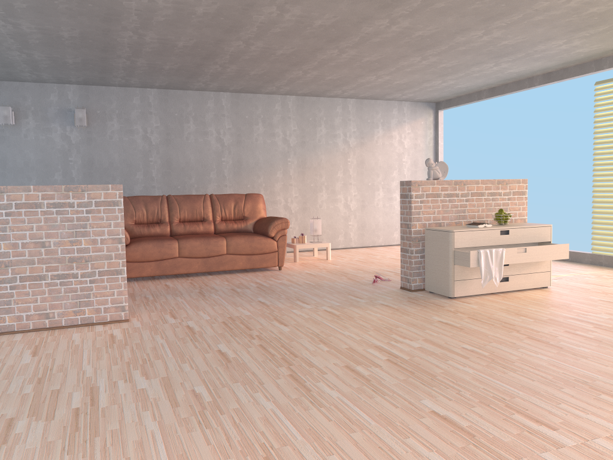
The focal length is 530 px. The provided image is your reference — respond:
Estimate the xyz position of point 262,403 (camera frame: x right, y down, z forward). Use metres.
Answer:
(-0.20, 0.81, 2.46)

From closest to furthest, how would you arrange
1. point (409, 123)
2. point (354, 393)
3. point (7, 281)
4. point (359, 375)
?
point (354, 393) < point (359, 375) < point (7, 281) < point (409, 123)

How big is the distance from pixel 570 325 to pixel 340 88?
509 centimetres

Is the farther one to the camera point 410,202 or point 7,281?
point 410,202

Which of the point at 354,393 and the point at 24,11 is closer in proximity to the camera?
the point at 354,393

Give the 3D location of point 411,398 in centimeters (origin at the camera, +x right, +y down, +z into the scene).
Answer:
(49, 79, 250)

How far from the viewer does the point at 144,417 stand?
92.0 inches

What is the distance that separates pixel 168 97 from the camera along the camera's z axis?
7.63 meters

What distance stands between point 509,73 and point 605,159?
1.66 metres

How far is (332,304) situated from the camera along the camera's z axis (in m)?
4.57

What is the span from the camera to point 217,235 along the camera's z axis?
21.4 feet

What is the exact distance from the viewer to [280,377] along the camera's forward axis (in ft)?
9.20

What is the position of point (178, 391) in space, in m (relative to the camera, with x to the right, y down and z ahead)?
(-0.64, 0.80, 2.64)

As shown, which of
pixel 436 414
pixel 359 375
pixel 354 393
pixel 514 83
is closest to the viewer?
pixel 436 414

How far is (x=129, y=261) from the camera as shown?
5898 millimetres

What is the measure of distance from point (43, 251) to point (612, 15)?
5123 mm

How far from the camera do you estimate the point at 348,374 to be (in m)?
2.84

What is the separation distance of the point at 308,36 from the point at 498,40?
1.96 metres

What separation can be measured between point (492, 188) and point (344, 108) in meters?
3.90

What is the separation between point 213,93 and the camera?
7.86m

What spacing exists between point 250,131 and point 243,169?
0.60 metres

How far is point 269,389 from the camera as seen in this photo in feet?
8.65

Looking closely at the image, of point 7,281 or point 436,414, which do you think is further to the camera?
point 7,281
